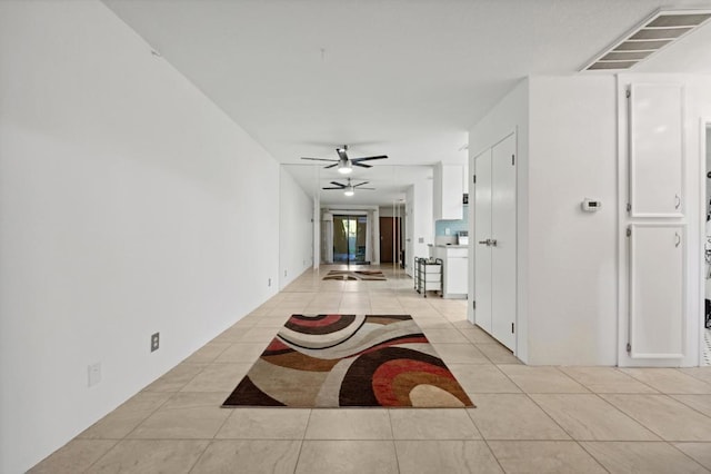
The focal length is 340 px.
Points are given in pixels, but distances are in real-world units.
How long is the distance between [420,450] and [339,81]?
2768 mm

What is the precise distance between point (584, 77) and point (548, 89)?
12.3 inches

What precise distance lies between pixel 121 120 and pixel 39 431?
1747 millimetres

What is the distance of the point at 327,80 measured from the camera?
2924 mm

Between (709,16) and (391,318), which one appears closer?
(709,16)

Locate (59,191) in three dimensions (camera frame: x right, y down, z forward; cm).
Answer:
(-149, -23, 170)

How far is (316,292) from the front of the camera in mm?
6270

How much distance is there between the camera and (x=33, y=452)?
1.58 m

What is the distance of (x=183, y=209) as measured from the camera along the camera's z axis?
2.91m

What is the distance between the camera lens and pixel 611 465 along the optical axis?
1.62 meters

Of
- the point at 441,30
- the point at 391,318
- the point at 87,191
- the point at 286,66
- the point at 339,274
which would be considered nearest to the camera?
the point at 87,191

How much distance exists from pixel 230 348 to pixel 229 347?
0.13 feet

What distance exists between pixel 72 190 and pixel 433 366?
2709mm

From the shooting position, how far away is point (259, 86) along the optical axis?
120 inches

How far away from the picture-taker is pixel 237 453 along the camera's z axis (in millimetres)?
1696

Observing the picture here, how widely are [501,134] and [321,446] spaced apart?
314 centimetres

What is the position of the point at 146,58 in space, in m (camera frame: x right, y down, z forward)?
(-1.48, -1.26, 2.39)

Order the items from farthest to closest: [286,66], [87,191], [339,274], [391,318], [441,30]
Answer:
[339,274] → [391,318] → [286,66] → [441,30] → [87,191]

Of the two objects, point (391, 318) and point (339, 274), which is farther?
point (339, 274)

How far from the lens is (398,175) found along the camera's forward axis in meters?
6.98

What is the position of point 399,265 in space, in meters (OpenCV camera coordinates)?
(1.14, 0.74, 8.77)

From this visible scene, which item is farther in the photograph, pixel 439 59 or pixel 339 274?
pixel 339 274

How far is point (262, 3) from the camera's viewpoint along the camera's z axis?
1965mm
